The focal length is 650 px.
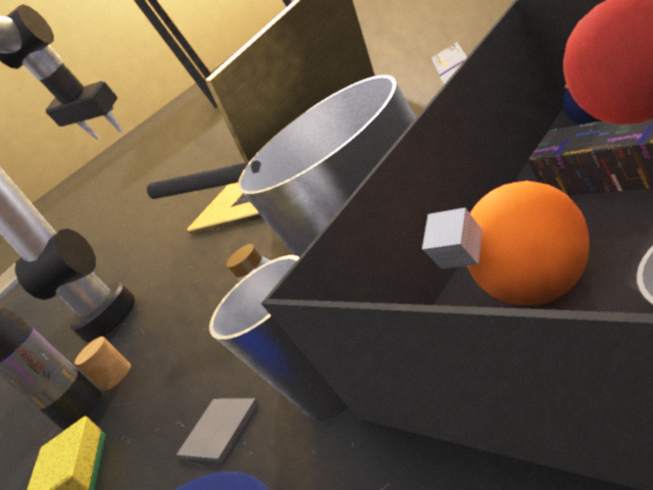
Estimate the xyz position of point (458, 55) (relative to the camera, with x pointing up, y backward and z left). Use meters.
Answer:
(0.251, -0.856, -0.176)

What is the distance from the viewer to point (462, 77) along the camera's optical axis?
0.555 meters

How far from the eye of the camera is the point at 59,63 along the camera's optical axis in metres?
1.138

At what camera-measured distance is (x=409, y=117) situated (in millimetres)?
646

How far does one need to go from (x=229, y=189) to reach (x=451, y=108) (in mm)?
634

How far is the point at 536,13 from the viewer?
60.7 centimetres

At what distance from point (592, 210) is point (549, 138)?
0.077 metres

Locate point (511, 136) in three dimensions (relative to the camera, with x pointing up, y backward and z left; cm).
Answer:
(10.0, -59.6, -17.1)

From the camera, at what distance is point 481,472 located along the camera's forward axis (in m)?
0.371

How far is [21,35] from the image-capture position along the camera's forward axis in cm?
106.9

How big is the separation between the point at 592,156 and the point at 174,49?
1.631m

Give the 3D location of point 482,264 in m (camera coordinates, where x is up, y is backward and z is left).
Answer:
(-0.013, -0.417, -0.101)

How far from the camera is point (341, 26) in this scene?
3.255 ft

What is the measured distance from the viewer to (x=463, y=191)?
1.802 ft

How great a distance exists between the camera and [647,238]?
1.430 feet

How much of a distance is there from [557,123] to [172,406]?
47.5cm

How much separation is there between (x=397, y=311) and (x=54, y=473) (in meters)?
0.452

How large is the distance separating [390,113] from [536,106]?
142mm
